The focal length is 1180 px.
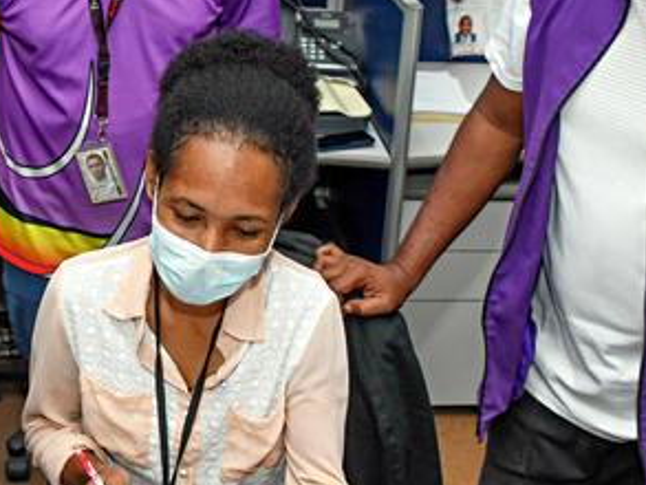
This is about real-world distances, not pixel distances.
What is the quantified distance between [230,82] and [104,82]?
1.63 ft

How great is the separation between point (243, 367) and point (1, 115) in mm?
721

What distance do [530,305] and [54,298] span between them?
2.10 feet

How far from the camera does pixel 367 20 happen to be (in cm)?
286

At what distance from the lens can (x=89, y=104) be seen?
70.3 inches

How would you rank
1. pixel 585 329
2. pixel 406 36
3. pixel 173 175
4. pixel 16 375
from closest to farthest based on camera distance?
1. pixel 173 175
2. pixel 585 329
3. pixel 406 36
4. pixel 16 375

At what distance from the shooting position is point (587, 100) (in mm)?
1487

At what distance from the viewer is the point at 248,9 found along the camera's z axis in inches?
75.5

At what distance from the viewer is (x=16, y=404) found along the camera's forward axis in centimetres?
301

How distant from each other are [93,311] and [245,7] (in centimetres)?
73

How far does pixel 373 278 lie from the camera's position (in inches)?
59.8

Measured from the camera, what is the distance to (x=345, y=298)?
4.91ft

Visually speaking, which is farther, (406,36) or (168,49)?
(406,36)

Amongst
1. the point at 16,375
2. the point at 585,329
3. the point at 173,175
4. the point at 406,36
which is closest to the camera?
the point at 173,175

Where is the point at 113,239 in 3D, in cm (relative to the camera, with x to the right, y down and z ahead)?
(-34, 0, 188)

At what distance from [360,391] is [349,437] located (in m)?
0.06

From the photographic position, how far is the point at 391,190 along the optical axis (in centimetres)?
269

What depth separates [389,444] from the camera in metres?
1.45

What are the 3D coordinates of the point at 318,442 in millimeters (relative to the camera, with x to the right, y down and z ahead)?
(-6, 233, 1396)

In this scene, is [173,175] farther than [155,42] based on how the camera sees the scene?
No

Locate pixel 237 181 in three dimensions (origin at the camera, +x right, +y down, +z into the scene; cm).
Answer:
(-9, -7, 129)

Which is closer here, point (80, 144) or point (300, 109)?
point (300, 109)

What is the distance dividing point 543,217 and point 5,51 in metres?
0.87
